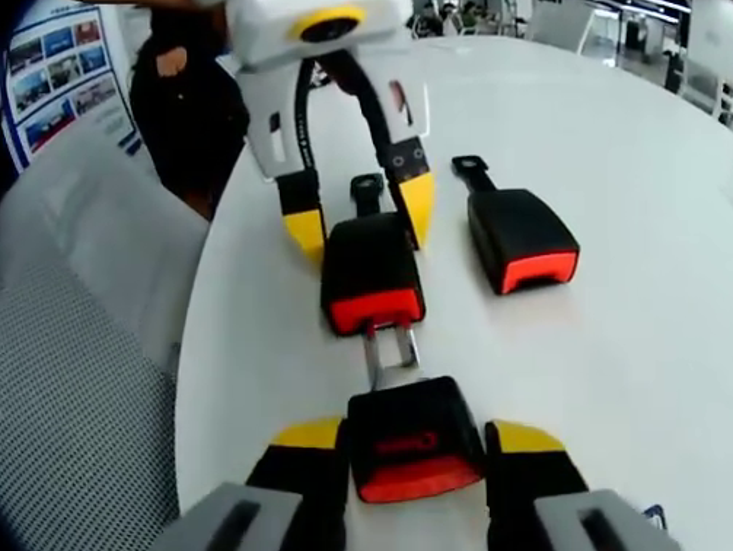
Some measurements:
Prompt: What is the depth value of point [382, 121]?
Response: 15.2 centimetres

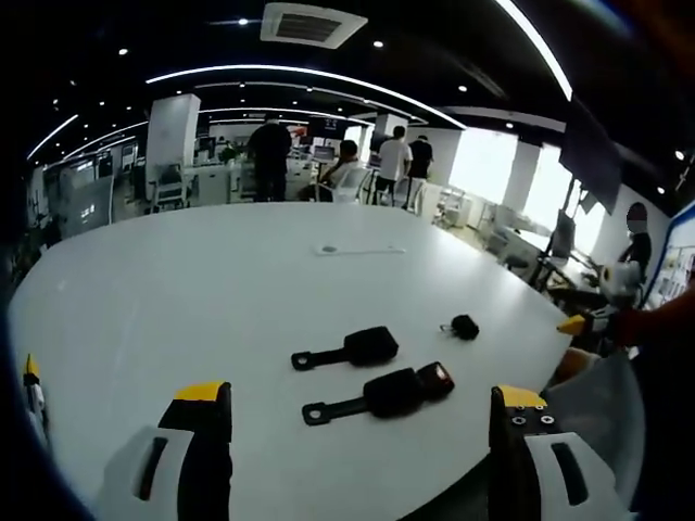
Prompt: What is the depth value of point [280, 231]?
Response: 71.3 centimetres

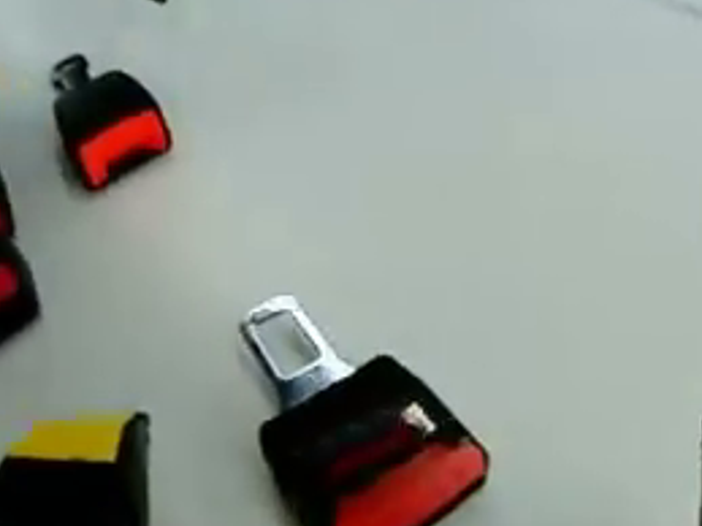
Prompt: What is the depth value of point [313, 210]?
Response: 23.7 centimetres

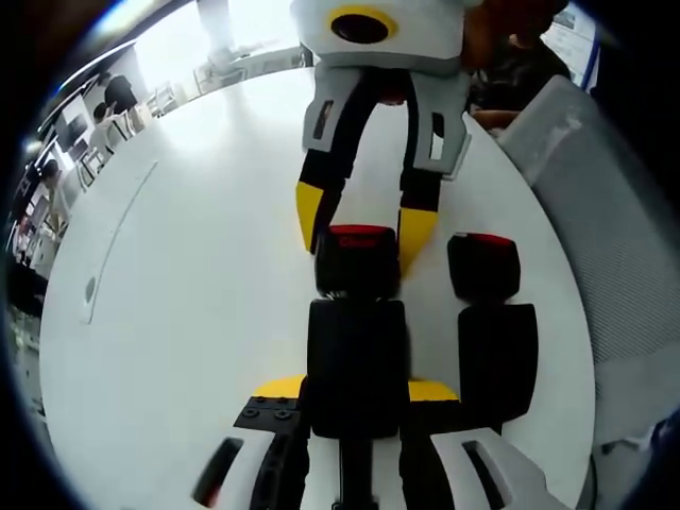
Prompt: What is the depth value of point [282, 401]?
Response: 8.3 centimetres

